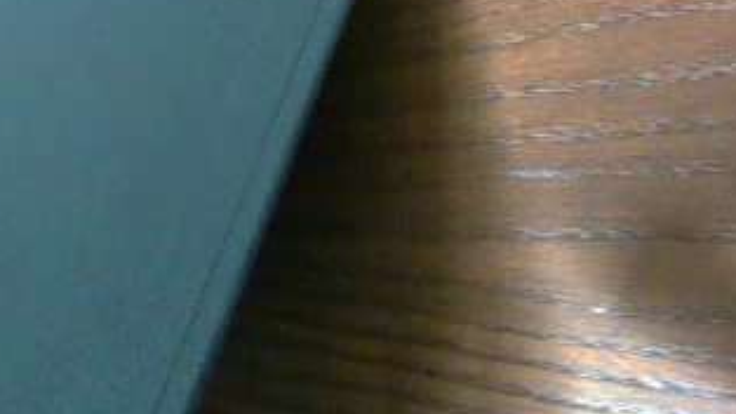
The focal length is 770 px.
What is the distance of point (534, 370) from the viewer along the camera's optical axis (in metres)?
0.130

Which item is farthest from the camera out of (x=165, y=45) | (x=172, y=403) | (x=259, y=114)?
(x=165, y=45)

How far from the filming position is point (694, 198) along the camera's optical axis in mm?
116

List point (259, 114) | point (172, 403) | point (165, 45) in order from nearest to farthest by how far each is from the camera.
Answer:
point (172, 403), point (259, 114), point (165, 45)

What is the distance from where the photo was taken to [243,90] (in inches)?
4.96

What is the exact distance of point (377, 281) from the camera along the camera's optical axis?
5.88 inches

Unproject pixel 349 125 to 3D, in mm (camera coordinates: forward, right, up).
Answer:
(154, -4, 16)

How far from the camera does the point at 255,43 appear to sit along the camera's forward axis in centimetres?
13.1

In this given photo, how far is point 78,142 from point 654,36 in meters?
0.106

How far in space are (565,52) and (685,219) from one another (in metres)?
0.033

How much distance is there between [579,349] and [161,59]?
0.092 m

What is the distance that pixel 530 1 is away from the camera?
13.2 cm

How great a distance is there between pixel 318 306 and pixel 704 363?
0.240 feet

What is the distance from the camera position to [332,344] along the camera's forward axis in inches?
6.11

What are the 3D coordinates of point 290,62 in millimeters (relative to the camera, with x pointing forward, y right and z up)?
(123, -13, 23)

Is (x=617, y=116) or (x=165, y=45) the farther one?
(x=165, y=45)

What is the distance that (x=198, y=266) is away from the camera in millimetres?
110

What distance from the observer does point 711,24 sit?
0.116m

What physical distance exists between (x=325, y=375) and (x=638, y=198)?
71 millimetres

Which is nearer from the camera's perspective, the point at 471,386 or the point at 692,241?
the point at 692,241

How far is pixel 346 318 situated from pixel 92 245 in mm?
53

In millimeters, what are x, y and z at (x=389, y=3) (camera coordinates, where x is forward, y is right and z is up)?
(150, 4, 39)

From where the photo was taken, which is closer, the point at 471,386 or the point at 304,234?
the point at 471,386
